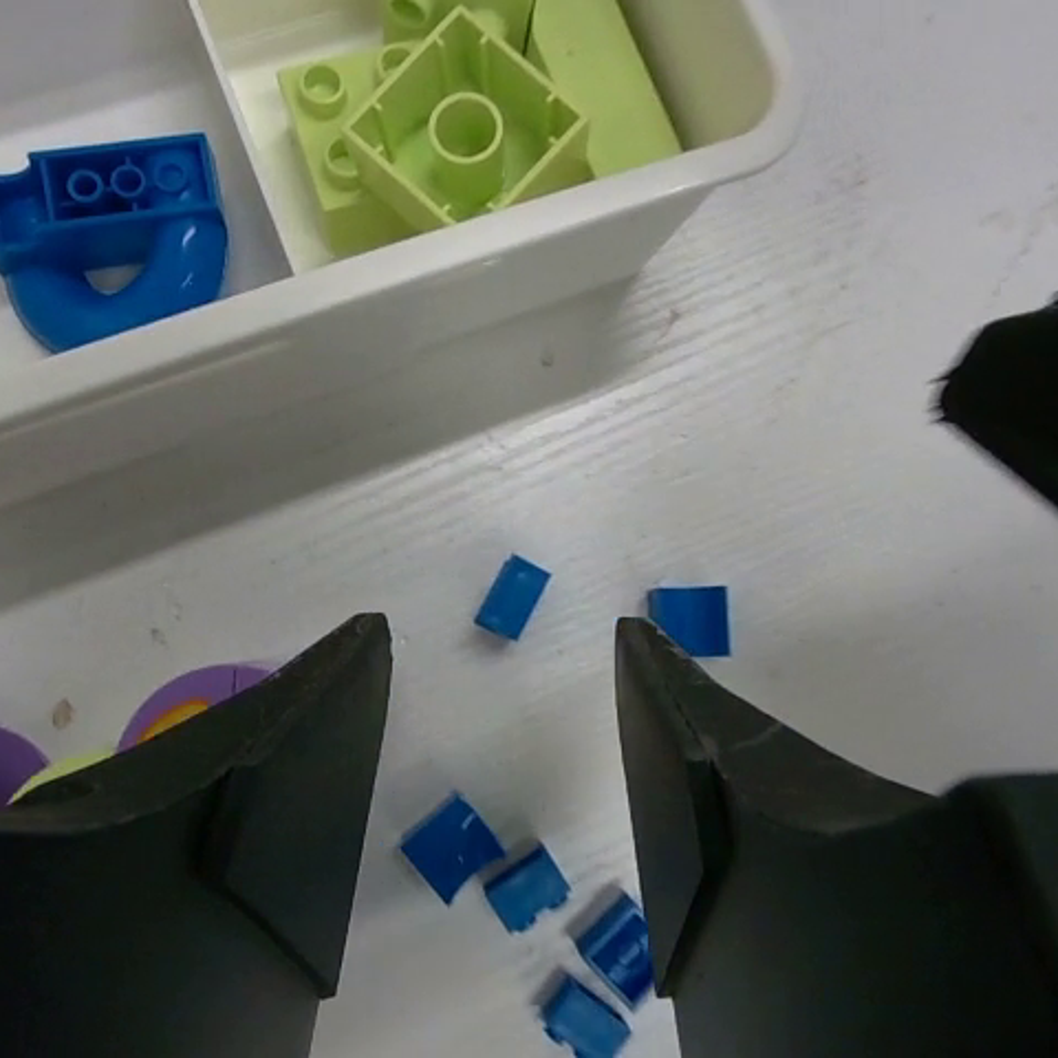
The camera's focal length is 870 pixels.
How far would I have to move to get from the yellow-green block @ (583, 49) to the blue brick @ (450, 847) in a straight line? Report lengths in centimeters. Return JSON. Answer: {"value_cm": 16.3}
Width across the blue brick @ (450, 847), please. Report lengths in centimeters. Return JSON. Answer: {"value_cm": 1.6}
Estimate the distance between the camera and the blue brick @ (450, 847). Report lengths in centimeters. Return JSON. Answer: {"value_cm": 17.9}
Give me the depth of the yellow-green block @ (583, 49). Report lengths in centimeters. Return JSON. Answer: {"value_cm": 16.8}
